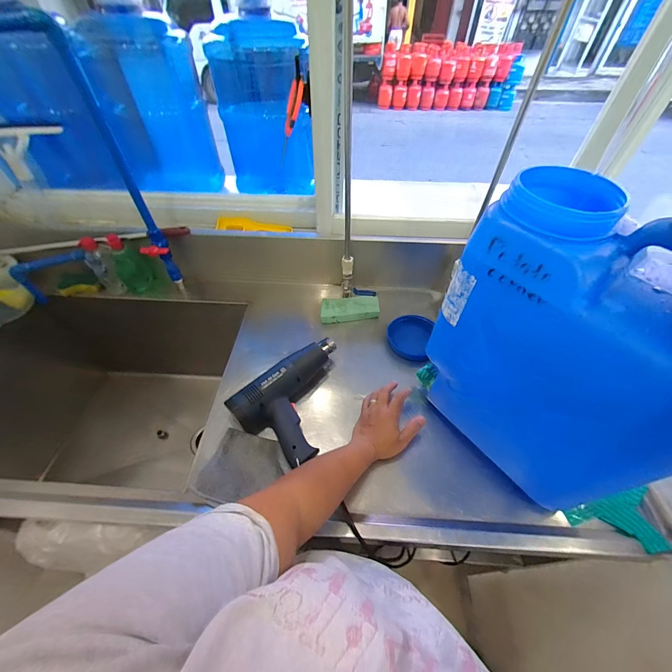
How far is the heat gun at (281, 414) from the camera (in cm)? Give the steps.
Endpoints: (235, 419), (336, 346)
True size ~ 24.6 cm
Apparent size = sqrt((336 - 235)**2 + (419 - 346)**2) = 125 px
Focal length ~ 300 px
Depth = focal length * true size / apparent size = 300 * 24.6 / 125 = 59.0 cm
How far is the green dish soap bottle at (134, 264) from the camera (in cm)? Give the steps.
Endpoints: (110, 233), (146, 292)
True size ~ 17.9 cm
Apparent size = sqrt((146 - 110)**2 + (292 - 233)**2) = 69 px
Depth = focal length * true size / apparent size = 300 * 17.9 / 69 = 77.8 cm
